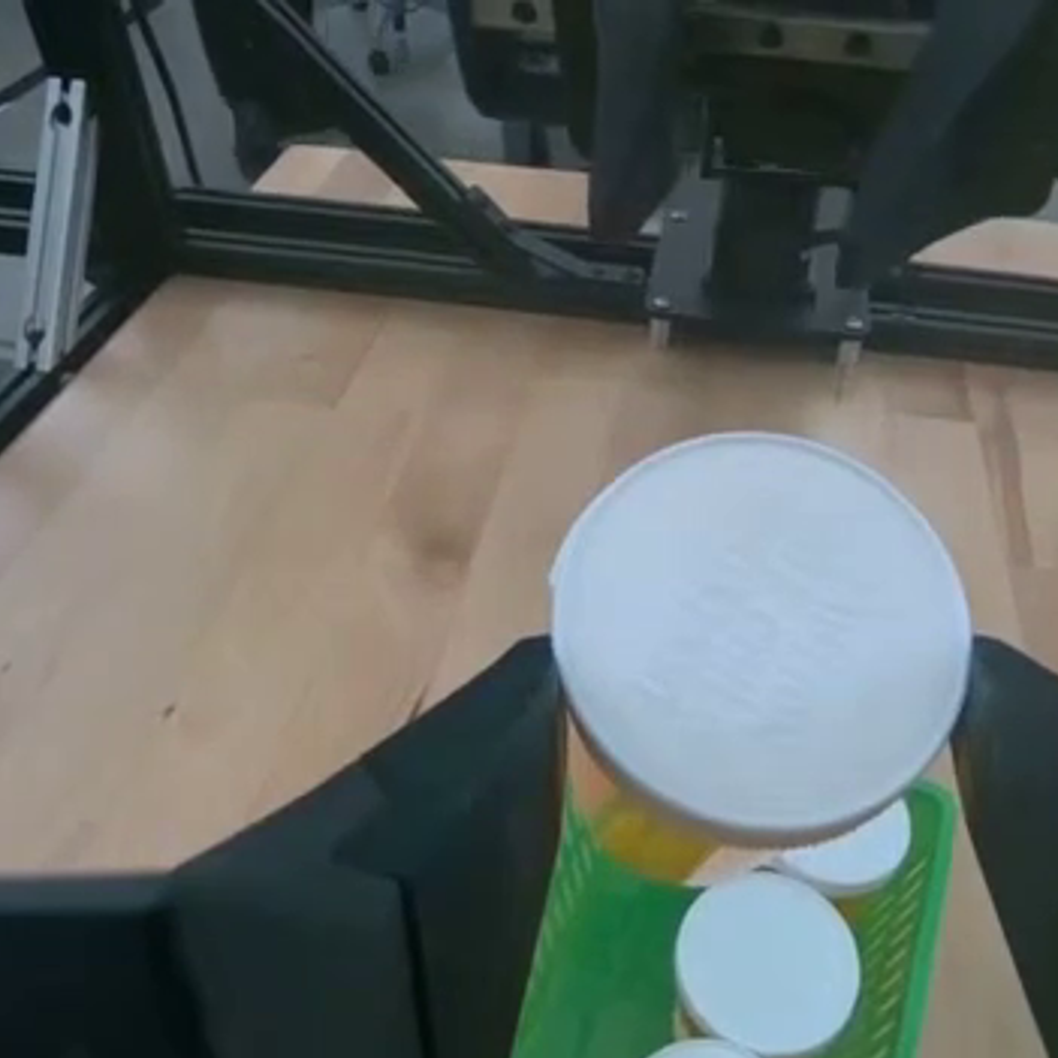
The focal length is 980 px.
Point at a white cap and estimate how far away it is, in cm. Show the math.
Location: (761, 622)
Edges: (556, 640), (969, 640)
Size in the image = 969 - 556 = 413 px
Actual size: about 4.4 cm
Depth = focal length * actual size / size in the image = 980 * 4.4 / 413 = 10.4 cm
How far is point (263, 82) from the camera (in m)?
0.51
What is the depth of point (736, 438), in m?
0.11
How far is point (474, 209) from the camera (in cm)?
54.0
